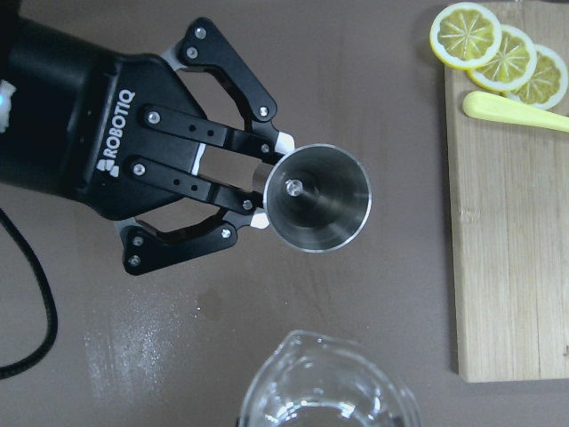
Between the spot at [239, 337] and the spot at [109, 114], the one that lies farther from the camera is the spot at [239, 337].
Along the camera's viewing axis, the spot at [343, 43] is 37 centimeters out.
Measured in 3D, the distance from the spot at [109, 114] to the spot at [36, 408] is 32 centimeters.
